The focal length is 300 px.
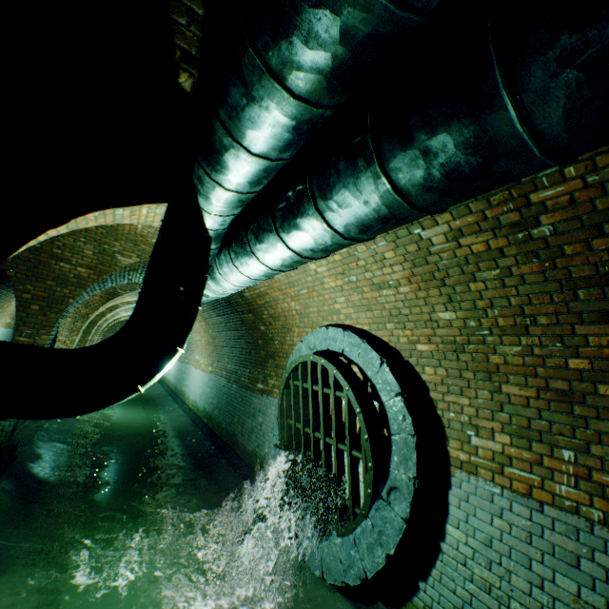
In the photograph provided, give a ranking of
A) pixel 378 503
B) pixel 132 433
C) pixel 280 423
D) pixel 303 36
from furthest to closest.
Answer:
pixel 132 433 > pixel 280 423 > pixel 378 503 > pixel 303 36

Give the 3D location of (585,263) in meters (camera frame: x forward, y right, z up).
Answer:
(2.21, 2.04, 0.30)

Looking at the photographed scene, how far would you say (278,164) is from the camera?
1932 millimetres

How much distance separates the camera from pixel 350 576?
143 inches

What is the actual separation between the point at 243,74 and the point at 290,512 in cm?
563

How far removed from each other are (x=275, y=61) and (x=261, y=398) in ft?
23.5

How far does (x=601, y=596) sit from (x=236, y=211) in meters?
3.98

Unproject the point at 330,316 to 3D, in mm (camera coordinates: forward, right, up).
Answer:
(5031, 432, -197)

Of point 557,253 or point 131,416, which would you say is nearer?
point 557,253

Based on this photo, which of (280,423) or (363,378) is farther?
(280,423)

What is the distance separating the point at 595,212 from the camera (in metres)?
2.02

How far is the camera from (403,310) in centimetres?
374

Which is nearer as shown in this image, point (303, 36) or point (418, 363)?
point (303, 36)

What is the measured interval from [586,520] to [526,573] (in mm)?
701

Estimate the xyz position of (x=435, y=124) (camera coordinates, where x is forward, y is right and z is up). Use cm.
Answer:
(108, 46, 64)

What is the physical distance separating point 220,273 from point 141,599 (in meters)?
4.14

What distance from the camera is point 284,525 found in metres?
4.96

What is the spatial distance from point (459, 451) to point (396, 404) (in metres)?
0.77

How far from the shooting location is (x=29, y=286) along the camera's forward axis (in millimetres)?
5832

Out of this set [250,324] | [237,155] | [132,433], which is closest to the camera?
[237,155]

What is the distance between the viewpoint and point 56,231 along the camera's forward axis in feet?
9.78

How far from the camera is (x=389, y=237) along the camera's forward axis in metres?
3.27

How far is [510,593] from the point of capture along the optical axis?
258 centimetres
